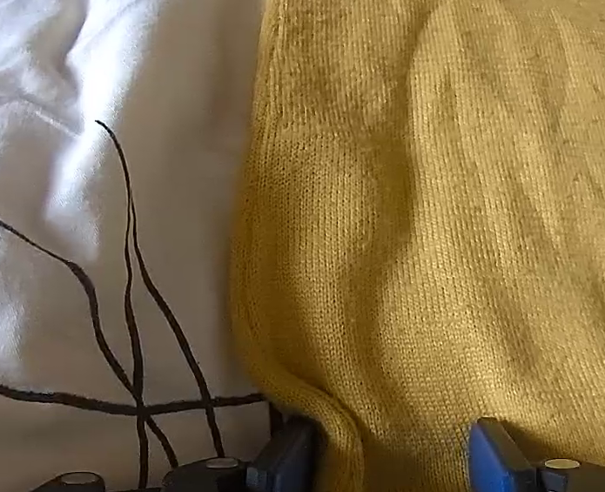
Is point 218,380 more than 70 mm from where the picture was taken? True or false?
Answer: True.
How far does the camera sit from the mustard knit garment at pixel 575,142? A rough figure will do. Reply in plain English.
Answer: Along the camera's viewing axis, the mustard knit garment at pixel 575,142 is 187 mm out.
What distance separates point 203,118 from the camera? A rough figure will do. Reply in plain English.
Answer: Point 203,118 lies at roughly 162 mm from the camera.
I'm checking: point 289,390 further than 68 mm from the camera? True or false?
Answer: True.
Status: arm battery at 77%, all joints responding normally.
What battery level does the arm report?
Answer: The arm reports its battery at 77%.
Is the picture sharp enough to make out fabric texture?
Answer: Yes, the knit texture is visible.
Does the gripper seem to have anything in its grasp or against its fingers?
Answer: Its fingers are down at the knit fabric and seem to be touching it, but I can't see a clear grip on it.
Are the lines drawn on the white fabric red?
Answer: No, they're black.
